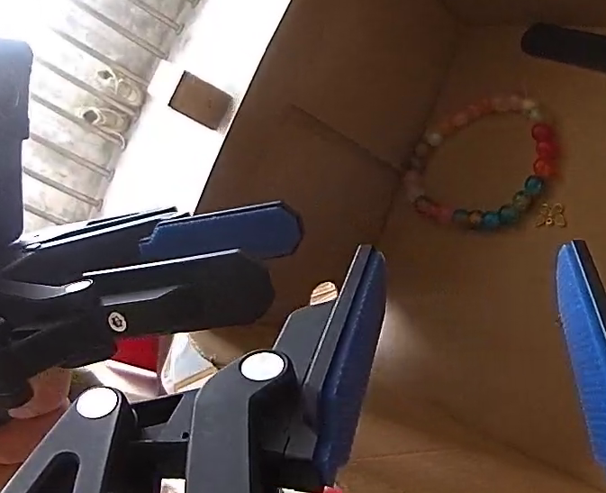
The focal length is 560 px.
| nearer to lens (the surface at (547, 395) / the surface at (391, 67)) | the surface at (547, 395) |
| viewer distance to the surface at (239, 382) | 8.4 cm |
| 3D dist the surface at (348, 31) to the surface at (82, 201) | 258.9 cm |
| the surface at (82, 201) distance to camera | 261.1 cm |
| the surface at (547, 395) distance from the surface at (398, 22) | 20.7 cm |
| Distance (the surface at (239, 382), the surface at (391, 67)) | 24.5 cm |
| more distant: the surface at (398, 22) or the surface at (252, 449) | the surface at (398, 22) |
